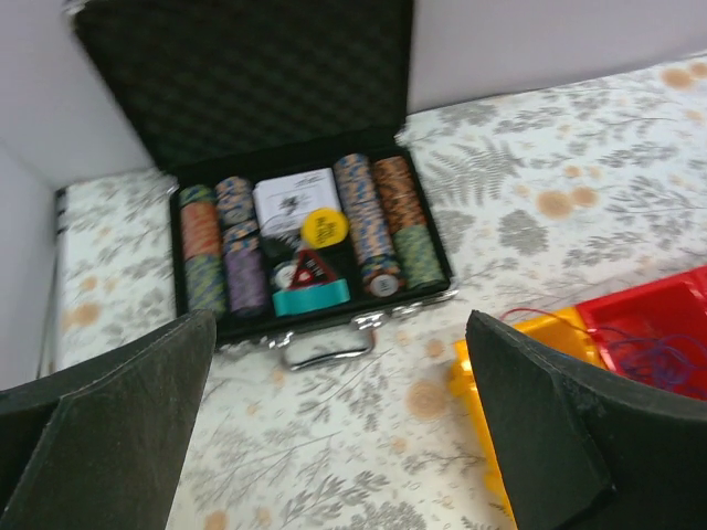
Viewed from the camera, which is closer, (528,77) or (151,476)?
(151,476)

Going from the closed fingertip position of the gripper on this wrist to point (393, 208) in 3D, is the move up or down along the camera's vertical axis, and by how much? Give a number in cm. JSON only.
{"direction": "up", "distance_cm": 8.6}

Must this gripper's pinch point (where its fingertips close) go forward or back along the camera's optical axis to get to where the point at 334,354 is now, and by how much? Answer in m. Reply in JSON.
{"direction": "forward", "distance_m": 0.307}

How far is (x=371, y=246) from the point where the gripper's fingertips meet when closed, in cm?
31.8

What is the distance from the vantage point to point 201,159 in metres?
0.514

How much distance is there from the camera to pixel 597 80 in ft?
1.990

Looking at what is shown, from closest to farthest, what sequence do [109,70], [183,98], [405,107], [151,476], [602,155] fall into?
[151,476]
[109,70]
[183,98]
[405,107]
[602,155]

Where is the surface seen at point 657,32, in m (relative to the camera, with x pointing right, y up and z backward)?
(0.413, 0.312, -0.565)

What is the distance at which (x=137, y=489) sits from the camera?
9.5 centimetres

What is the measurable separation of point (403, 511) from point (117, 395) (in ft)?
1.281

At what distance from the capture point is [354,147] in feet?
1.718

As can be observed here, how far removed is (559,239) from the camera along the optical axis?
510mm

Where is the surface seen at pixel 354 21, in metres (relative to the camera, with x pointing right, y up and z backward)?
(0.009, 0.233, -0.405)

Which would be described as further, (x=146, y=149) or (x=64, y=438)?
(x=146, y=149)

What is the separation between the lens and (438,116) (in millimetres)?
589

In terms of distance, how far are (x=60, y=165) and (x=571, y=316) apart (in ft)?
1.983

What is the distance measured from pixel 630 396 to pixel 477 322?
0.210 ft

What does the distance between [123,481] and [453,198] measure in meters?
0.501

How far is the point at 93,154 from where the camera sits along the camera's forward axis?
1.739 feet

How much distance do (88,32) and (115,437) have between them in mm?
396

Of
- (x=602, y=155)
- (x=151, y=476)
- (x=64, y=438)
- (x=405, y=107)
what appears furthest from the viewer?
(x=602, y=155)

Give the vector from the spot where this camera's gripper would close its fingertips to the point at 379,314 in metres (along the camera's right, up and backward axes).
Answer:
(0.037, -0.029, -0.299)

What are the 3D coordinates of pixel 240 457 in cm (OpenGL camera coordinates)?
(-10.4, -18.8, -42.9)

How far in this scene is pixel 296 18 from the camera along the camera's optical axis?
392mm

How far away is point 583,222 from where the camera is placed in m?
0.517

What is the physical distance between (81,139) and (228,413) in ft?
1.187

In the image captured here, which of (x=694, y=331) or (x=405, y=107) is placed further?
(x=405, y=107)
